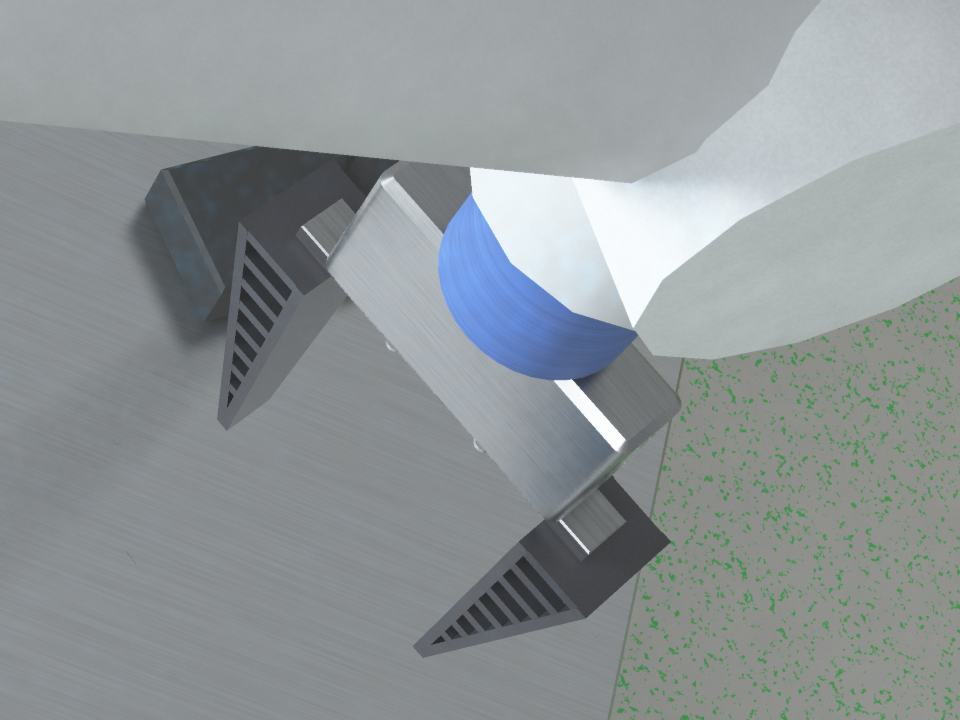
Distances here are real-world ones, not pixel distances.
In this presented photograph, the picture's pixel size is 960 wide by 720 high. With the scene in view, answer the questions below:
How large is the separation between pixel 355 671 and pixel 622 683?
36.83 inches

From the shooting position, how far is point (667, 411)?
1.817 ft

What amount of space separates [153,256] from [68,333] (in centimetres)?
5.3

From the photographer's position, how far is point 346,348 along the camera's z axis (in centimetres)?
97.1

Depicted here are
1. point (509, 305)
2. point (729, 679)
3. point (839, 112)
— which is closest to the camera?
point (839, 112)

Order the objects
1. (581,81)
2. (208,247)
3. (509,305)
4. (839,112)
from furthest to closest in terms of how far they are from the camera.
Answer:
(208,247) > (509,305) > (839,112) > (581,81)

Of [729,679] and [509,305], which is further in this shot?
[729,679]

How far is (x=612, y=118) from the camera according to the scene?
1.248 ft

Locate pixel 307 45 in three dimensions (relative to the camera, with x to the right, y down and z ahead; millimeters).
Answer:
(-24, -44, 323)

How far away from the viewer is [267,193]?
0.954 metres

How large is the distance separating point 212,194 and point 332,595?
16.9 centimetres

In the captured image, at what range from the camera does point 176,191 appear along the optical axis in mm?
938

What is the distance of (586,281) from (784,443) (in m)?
1.526

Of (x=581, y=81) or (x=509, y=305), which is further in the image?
(x=509, y=305)

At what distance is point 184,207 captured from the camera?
93.6cm

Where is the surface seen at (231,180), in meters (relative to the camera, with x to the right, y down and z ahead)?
(-0.101, -0.073, 0.950)

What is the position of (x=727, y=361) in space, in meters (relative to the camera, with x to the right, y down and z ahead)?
(0.212, 0.001, 2.000)

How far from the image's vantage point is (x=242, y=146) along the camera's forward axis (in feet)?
3.262

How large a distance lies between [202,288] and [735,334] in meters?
0.507

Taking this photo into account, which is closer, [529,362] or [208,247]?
[529,362]

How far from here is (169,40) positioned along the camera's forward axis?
307 millimetres

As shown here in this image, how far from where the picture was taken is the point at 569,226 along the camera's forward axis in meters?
0.471

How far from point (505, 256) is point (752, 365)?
1515mm
